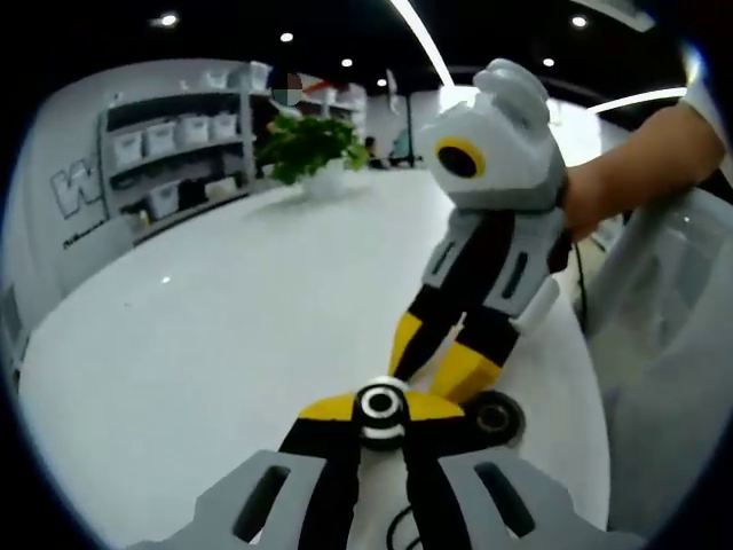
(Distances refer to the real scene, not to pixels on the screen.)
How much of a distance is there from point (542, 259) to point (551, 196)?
1.33 inches

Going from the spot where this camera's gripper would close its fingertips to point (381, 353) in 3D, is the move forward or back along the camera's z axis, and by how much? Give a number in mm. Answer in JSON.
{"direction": "forward", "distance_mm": 62}

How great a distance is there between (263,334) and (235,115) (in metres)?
2.485

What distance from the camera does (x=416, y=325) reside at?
14.4cm

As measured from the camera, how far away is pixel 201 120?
1311 millimetres

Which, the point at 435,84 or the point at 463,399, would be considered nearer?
the point at 463,399

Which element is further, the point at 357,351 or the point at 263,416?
the point at 357,351

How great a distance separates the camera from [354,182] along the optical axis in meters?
1.073

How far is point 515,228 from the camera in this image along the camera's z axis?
116 millimetres

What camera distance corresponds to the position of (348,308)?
0.229 meters

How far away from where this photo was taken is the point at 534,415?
0.114 metres

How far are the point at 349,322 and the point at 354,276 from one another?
8.4 cm

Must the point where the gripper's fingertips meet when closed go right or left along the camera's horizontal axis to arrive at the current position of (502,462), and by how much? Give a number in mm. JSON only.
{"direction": "right", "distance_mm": 31}

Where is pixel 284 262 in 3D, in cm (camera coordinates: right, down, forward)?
(-12.8, -2.7, 33.0)

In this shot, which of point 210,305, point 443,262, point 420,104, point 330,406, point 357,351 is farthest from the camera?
point 420,104

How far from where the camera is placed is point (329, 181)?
2.316ft

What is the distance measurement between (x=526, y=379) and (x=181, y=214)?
2.277m

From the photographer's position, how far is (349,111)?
3452mm

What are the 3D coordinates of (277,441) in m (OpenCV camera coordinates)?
(-0.057, 0.094, 0.113)

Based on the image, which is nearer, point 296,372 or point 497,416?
point 497,416

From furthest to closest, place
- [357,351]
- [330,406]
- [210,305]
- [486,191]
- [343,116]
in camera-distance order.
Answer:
[343,116]
[210,305]
[357,351]
[486,191]
[330,406]

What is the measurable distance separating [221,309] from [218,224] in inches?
21.49

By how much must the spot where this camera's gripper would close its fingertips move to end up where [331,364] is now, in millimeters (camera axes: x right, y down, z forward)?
(-35, 2, 53)

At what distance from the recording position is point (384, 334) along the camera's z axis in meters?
0.196

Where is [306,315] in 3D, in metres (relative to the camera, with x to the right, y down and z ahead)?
(-0.064, 0.032, 0.222)

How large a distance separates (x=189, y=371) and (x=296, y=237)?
312 mm

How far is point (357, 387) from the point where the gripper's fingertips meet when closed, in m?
0.039
